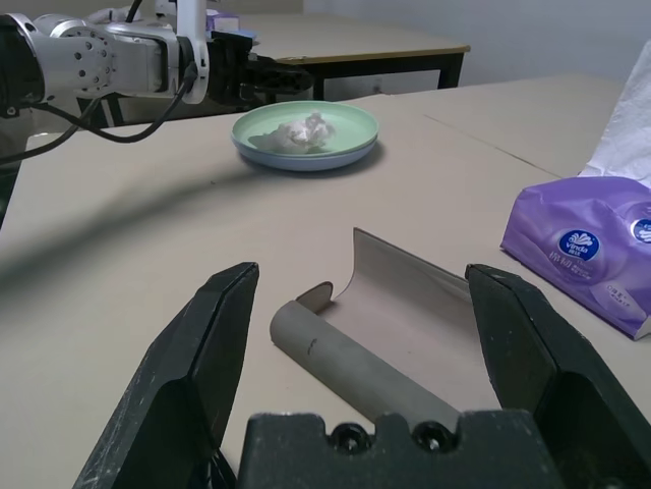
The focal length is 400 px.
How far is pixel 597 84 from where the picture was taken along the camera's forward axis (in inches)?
36.57

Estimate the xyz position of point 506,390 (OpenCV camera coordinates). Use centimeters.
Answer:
(4.5, 3.6, 9.7)

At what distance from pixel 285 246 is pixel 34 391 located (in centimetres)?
19.6

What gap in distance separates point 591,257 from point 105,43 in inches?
15.15

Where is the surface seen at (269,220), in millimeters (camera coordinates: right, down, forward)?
(-48, -22, 375)

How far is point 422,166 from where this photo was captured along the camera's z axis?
19.30 inches

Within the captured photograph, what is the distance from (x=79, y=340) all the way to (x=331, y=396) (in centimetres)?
16.1

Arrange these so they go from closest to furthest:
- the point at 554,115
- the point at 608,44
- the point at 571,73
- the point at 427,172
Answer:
1. the point at 427,172
2. the point at 554,115
3. the point at 571,73
4. the point at 608,44

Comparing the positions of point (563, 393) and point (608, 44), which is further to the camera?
point (608, 44)

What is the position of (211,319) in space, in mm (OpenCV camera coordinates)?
(-25, 17, 91)

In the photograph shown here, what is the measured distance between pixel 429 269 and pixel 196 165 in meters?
0.33

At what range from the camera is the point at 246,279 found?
112 millimetres

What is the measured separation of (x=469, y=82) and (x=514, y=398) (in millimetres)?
1912

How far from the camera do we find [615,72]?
1.25 metres

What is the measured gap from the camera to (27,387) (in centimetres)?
22.0

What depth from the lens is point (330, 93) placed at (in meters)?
1.95

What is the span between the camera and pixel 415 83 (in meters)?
1.87

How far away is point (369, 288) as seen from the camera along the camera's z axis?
0.930 ft

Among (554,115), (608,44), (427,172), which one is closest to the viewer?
(427,172)

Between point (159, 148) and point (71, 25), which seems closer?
point (71, 25)

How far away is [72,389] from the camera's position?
0.22 meters

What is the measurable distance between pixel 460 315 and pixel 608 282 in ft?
0.37

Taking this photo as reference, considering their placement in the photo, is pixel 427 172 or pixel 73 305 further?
pixel 427 172
